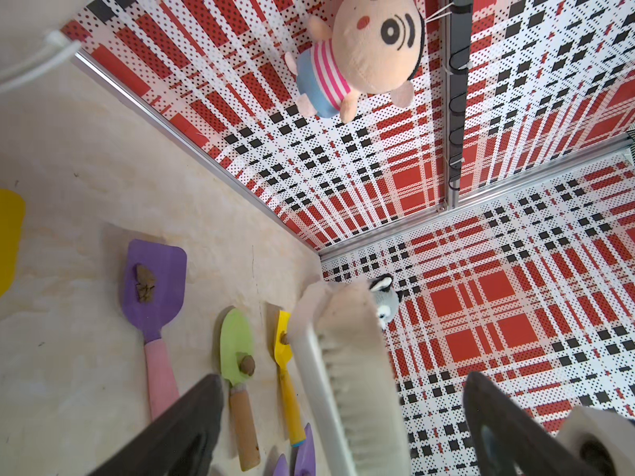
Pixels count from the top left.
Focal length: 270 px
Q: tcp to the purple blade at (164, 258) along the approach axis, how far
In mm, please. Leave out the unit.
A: 205
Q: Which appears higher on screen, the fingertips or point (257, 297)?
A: Point (257, 297).
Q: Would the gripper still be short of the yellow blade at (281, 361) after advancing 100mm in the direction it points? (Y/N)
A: Y.
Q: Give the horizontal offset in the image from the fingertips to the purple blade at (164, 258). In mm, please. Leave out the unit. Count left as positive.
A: 207
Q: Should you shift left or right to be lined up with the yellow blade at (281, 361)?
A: left
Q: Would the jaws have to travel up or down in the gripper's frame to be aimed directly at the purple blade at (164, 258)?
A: down
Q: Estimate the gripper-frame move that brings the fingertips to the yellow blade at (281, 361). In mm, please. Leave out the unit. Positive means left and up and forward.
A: (110, -320, 273)
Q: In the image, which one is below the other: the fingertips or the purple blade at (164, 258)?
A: The fingertips.
